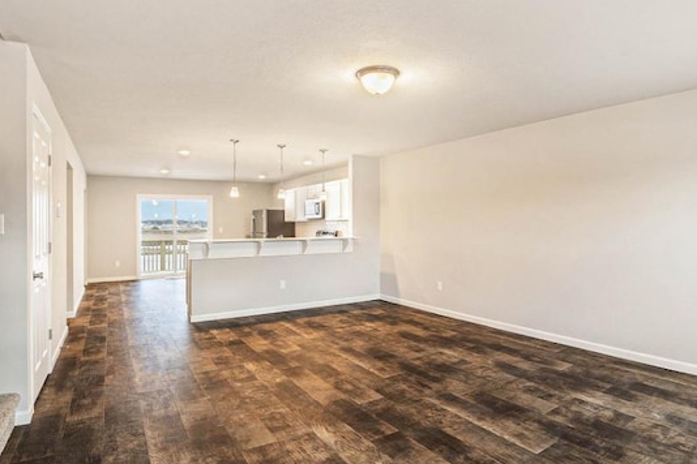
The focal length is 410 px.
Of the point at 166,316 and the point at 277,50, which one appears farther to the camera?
the point at 166,316

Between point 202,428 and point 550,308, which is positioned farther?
point 550,308

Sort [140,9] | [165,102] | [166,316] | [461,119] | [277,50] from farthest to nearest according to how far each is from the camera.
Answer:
[166,316] > [461,119] > [165,102] > [277,50] > [140,9]

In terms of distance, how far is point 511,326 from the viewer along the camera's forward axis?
4975 mm

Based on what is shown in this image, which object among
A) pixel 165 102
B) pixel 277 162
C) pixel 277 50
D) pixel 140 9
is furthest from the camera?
pixel 277 162

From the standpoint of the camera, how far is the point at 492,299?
17.0ft

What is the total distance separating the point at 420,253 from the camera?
616 centimetres

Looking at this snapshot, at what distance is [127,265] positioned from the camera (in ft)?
30.2

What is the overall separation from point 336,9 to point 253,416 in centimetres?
257

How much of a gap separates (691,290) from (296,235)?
770cm

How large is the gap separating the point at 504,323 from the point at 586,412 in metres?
2.22

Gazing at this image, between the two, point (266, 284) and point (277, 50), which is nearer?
point (277, 50)

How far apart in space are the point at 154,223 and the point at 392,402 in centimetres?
842

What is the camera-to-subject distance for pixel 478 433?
255 centimetres

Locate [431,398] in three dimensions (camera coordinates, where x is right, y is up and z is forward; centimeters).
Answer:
(61, -123, 305)

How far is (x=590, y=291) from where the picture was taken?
425cm

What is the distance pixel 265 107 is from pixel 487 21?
2291 millimetres

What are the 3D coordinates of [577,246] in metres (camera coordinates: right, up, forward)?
(2.38, -0.16, 4.34)

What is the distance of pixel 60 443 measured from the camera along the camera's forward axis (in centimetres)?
235

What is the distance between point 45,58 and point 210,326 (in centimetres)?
337

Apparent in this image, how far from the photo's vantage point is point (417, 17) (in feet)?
7.65

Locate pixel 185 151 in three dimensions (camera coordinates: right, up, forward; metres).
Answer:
(-2.49, 1.23, 6.19)

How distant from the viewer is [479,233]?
210 inches
